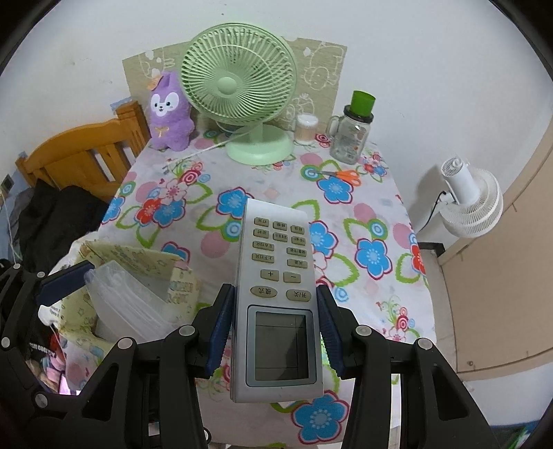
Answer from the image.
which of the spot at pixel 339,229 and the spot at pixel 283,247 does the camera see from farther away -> spot at pixel 339,229
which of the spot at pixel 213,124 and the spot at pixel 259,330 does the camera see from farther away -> spot at pixel 213,124
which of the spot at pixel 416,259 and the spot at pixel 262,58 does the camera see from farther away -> spot at pixel 416,259
